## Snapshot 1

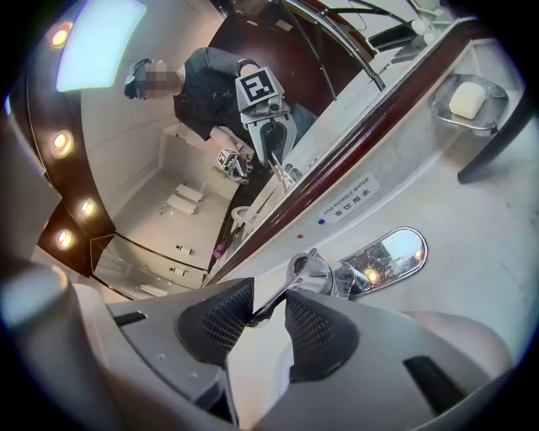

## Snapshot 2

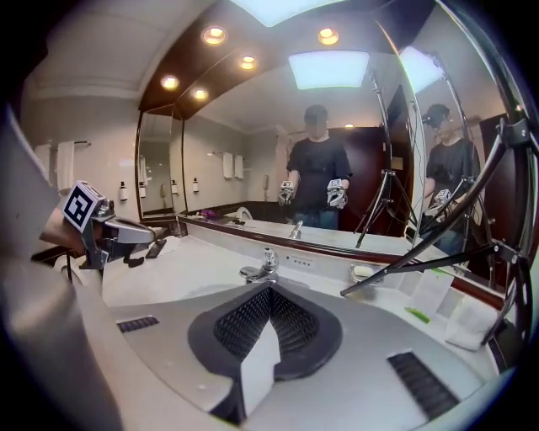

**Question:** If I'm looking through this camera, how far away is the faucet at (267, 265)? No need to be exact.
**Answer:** 37 cm

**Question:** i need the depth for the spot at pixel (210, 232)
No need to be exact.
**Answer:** 68 cm

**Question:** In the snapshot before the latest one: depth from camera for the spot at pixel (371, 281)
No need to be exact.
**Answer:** 14 cm

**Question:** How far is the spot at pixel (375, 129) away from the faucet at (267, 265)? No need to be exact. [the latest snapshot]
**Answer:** 183 cm

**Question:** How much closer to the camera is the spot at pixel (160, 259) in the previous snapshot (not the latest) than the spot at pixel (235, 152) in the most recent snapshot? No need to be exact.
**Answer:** 75 cm

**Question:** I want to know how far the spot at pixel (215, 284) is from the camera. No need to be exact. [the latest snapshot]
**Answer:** 40 cm

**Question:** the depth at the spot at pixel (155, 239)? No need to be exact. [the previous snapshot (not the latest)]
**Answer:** 98 cm

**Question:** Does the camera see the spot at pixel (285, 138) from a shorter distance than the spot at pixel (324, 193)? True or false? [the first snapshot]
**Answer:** false

